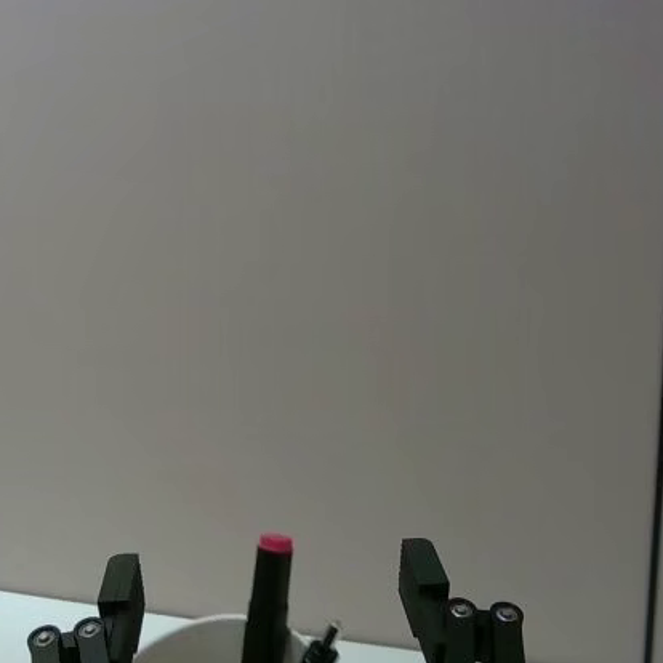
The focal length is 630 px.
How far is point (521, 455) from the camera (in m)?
0.336
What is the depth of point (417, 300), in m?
0.327
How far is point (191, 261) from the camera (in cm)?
36.7
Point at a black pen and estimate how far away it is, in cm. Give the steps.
Location: (268, 615)
Edges: (247, 614), (287, 618)
Size in pixels = sqrt((287 - 247)^2 + (618 - 614)^2) = 40 px
Physical size: about 1.6 cm
Distance = focal length * physical size / size in pixels = 630 * 1.6 / 40 = 25.2 cm
